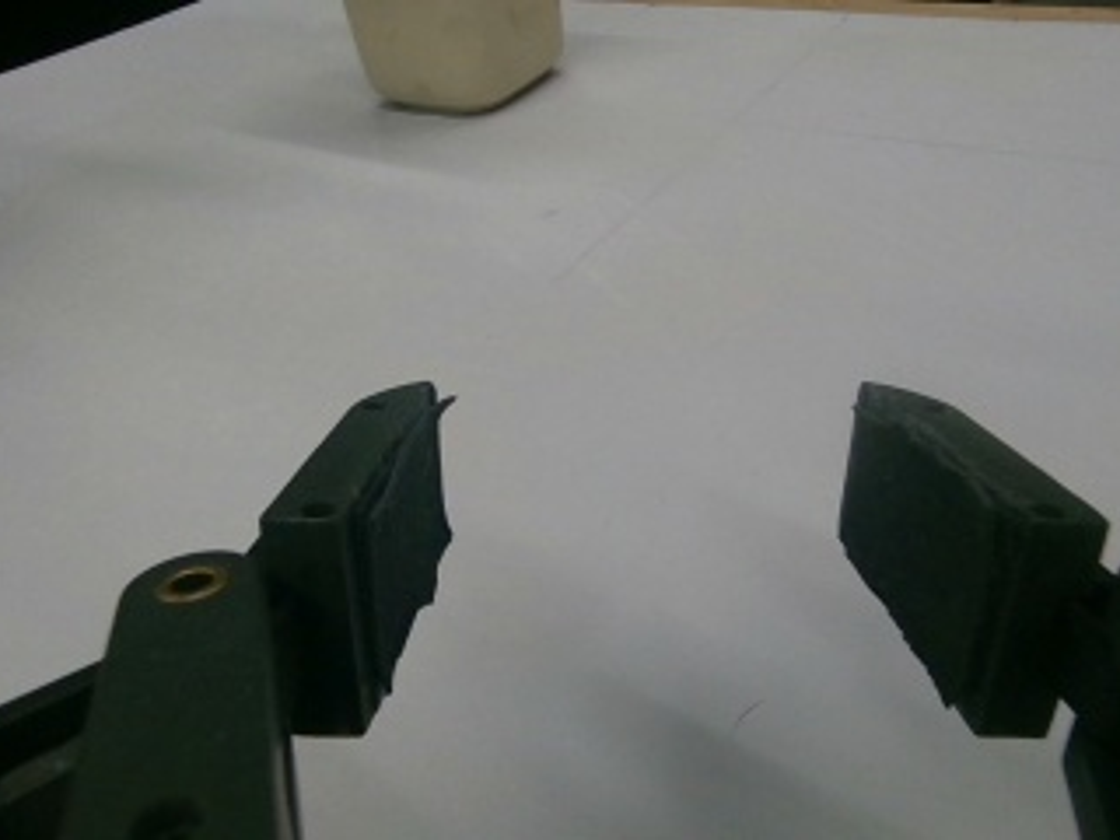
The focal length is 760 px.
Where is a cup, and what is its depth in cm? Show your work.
Location: (456, 47)
Edge pixels: (362, 57), (558, 57)
Span in the image = 558 - 362 = 196 px
Real span ≈ 9.1 cm
Depth = focal length * real span / span in the image = 760 * 9.1 / 196 = 35.3 cm
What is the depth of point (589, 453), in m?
0.181
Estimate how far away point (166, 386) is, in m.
0.220
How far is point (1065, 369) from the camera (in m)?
0.182
